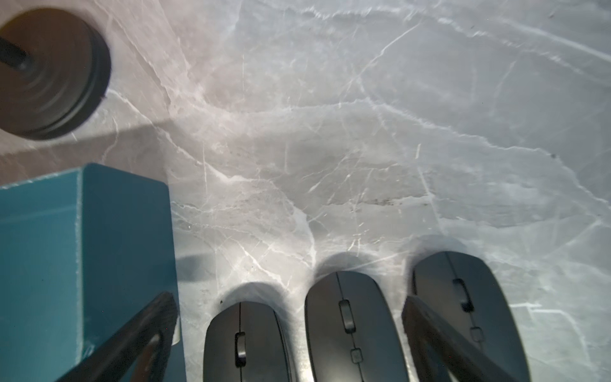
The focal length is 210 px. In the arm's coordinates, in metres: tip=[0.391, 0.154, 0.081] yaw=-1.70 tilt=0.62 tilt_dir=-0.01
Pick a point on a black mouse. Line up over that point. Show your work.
Black mouse: pixel (351, 330)
Going straight down, the gripper lands at: (307, 273)
Gap right in the image ≈ 0.029 m
Gap up in the image ≈ -0.027 m
Image right, in the arm's axes = (cos(yaw), sin(yaw)) = (cos(-1.70), sin(-1.70)) = (-0.129, -0.992)
Image up, in the arm's axes = (-sin(yaw), cos(yaw)) = (0.992, -0.129)
Move = gap right × image right + gap up × image up = 0.029 × (-0.129, -0.992) + (-0.027) × (0.992, -0.129) = (-0.031, -0.025) m
Goal = tip + move = (0.391, 0.154) + (-0.031, -0.025) = (0.360, 0.129) m
Distance to move = √((-0.031)² + (-0.025)²) = 0.040 m
Lined up already (within 0.02 m)? 0.040 ≥ 0.02, so no
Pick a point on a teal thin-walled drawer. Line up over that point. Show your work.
Teal thin-walled drawer: pixel (87, 264)
Going straight down, the gripper lands at: (307, 273)
Gap right in the image ≈ -0.109 m
Gap up in the image ≈ 0.014 m
Image right, in the arm's axes = (cos(yaw), sin(yaw)) = (cos(-1.70), sin(-1.70)) = (-0.129, -0.992)
Image up, in the arm's axes = (-sin(yaw), cos(yaw)) = (0.992, -0.129)
Move = gap right × image right + gap up × image up = -0.109 × (-0.129, -0.992) + 0.014 × (0.992, -0.129) = (0.028, 0.106) m
Goal = tip + move = (0.391, 0.154) + (0.028, 0.106) = (0.419, 0.260) m
Distance to move = √(0.028² + 0.106²) = 0.110 m
Lined up already (within 0.02 m)? 0.110 ≥ 0.02, so no
